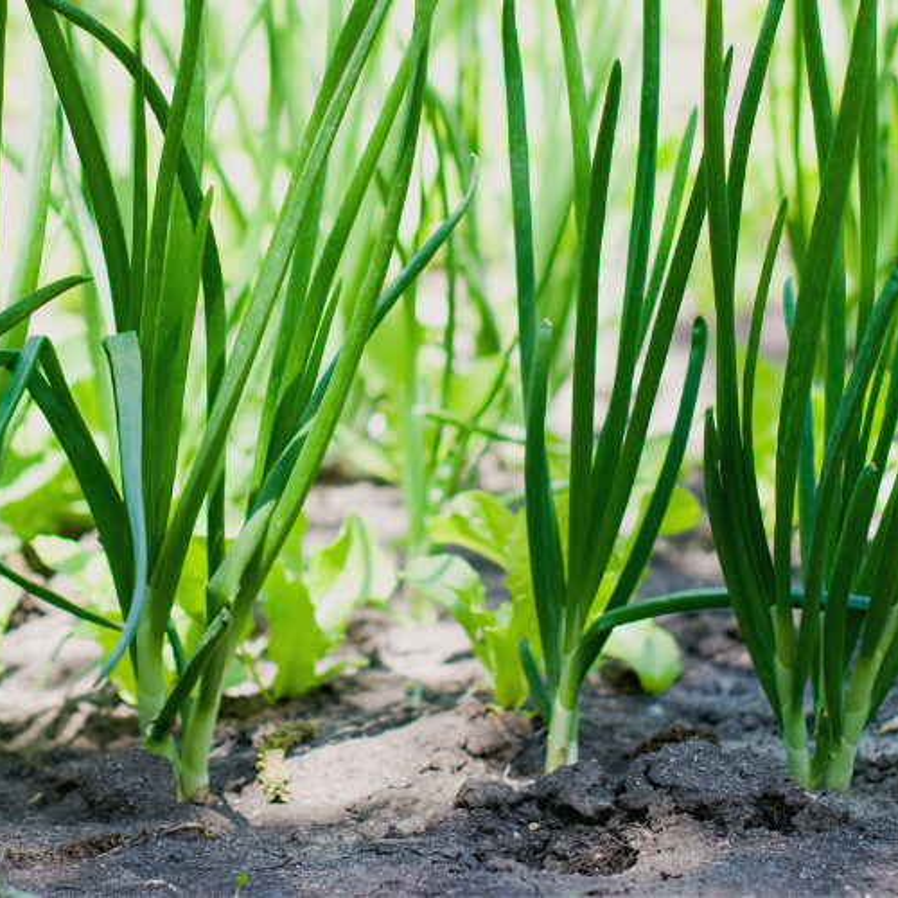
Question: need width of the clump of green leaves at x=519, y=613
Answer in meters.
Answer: 0.100 meters.

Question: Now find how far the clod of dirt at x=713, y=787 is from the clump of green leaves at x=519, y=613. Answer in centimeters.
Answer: 10.1 centimeters.

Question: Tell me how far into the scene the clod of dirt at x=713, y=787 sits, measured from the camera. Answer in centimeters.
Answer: 46.3 centimeters.

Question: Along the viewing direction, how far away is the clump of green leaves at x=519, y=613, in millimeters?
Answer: 543 millimeters.

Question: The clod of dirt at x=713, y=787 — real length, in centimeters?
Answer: 5.5 centimeters.

